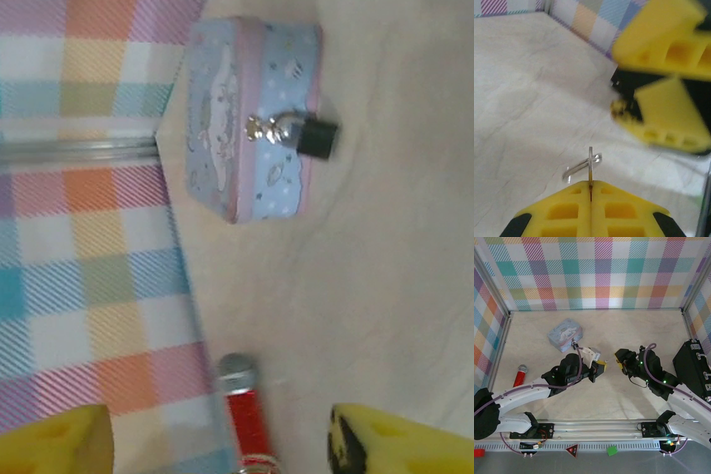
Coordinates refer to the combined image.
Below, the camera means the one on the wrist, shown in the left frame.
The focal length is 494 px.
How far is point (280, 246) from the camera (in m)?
0.517
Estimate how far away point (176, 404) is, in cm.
78.5
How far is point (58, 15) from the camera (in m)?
0.634
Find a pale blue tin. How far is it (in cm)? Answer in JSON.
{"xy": [248, 111], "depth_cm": 40.7}
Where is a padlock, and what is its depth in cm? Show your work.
Location: (316, 136)
Edges: (249, 117), (335, 142)
Apparent size = sqrt((335 - 249)^2 + (142 - 117)^2) = 90 px
Physical size: about 7.3 cm
Depth = focal length * physical size / apparent size = 494 * 7.3 / 90 = 40.1 cm
